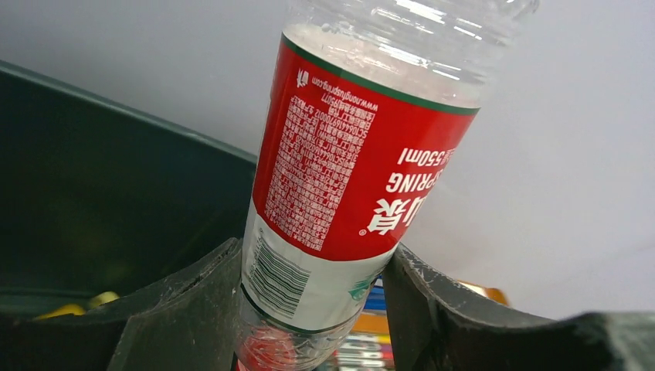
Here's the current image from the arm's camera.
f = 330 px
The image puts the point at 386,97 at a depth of 7.6 cm.
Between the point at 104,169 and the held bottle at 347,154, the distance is 29.9 cm.
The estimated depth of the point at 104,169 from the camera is 29.7 cm.
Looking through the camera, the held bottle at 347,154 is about 8.4 cm away.
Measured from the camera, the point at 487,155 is 44.5 cm away.
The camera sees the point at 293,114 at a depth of 8.6 cm.
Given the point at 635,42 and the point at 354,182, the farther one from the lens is the point at 635,42.
